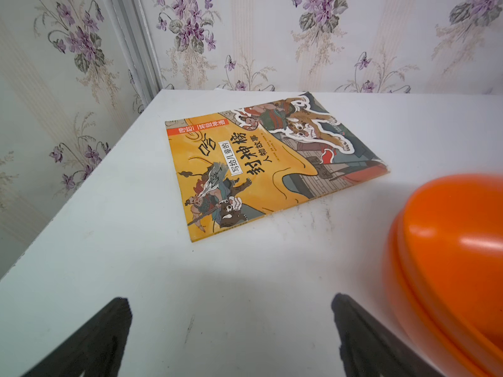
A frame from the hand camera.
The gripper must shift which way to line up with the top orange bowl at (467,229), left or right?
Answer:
right
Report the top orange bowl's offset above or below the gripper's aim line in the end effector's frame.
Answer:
up 0.2 inches
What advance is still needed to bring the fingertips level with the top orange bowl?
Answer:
1.8 inches
